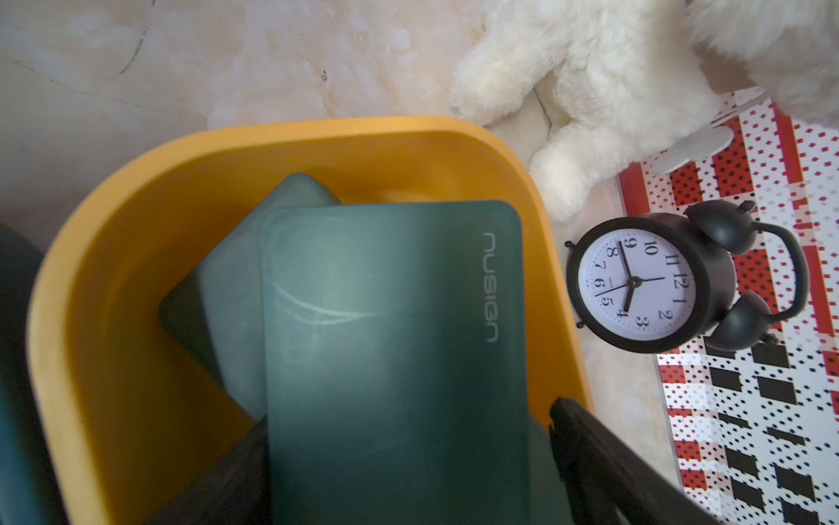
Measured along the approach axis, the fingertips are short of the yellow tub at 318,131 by 4 cm.
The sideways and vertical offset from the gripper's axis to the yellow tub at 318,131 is 4 cm to the left and 8 cm up.
